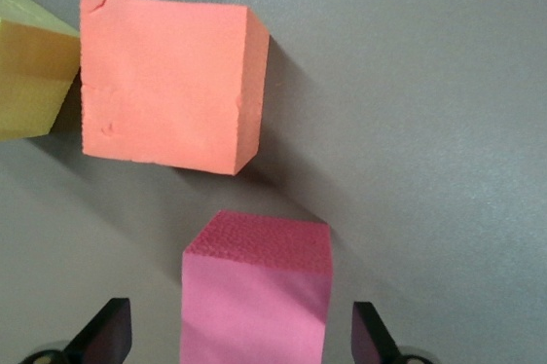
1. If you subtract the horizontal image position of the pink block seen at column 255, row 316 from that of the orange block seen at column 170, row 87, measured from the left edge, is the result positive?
No
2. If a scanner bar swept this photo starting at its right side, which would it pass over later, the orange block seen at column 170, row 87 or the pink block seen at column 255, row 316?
The orange block
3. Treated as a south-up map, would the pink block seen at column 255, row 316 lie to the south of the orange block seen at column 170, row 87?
No
